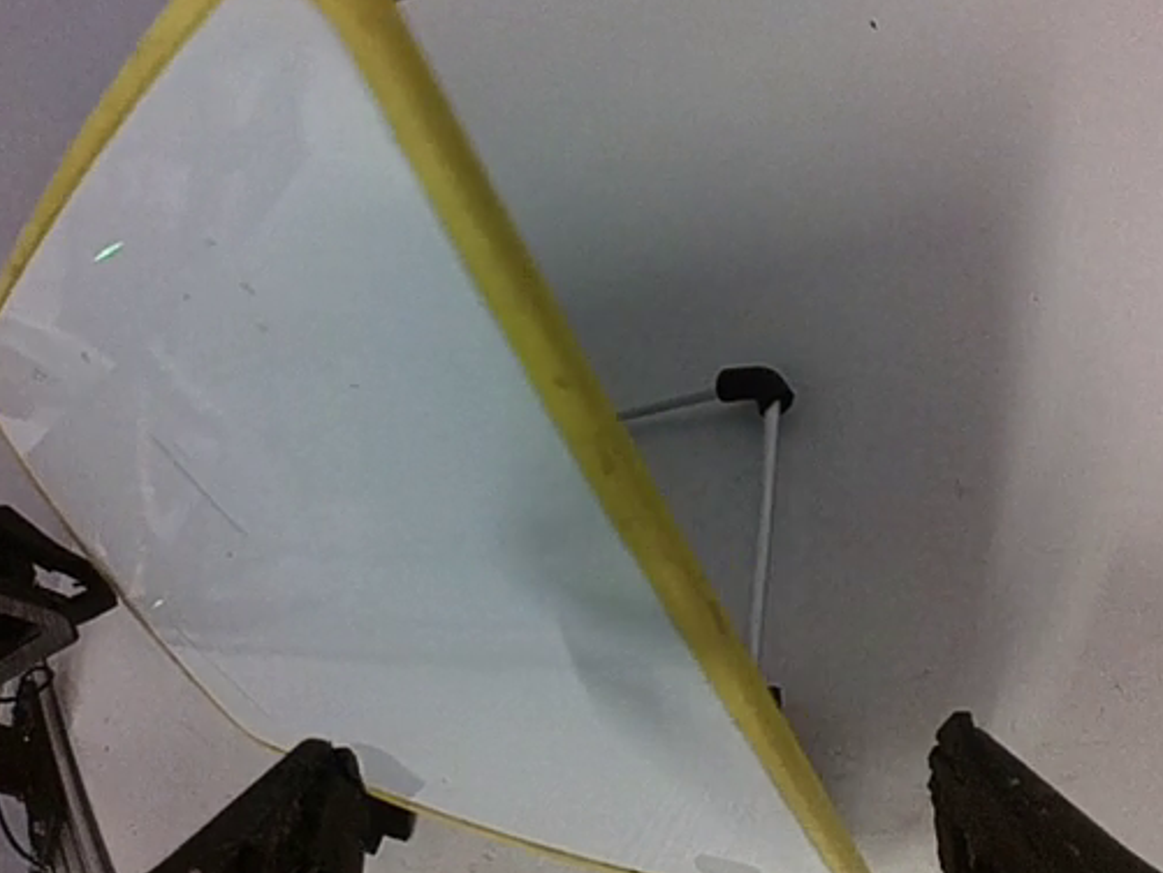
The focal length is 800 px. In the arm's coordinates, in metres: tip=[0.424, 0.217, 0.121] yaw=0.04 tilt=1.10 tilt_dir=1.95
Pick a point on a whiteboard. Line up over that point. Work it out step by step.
Whiteboard: at (309, 408)
Going straight down, the gripper lands at: (778, 789)
Error right in the image ≈ -0.043 m
Error up in the image ≈ 0.054 m
Image right, in the arm's axes = (cos(yaw), sin(yaw)) = (cos(0.04), sin(0.04)) = (0.999, 0.040)
Image up, in the arm's axes = (-sin(yaw), cos(yaw)) = (-0.040, 0.999)
Move = error right * image right + error up * image up = -0.043 * (0.999, 0.040) + 0.054 * (-0.040, 0.999) = (-0.045, 0.052) m
New position = tip + move = (0.424, 0.217) + (-0.045, 0.052) = (0.379, 0.269) m
Distance to move = sqrt((-0.045)^2 + 0.052^2) = 0.069 m
Already lined up (within 0.02 m)? 0.069 >= 0.02, so no
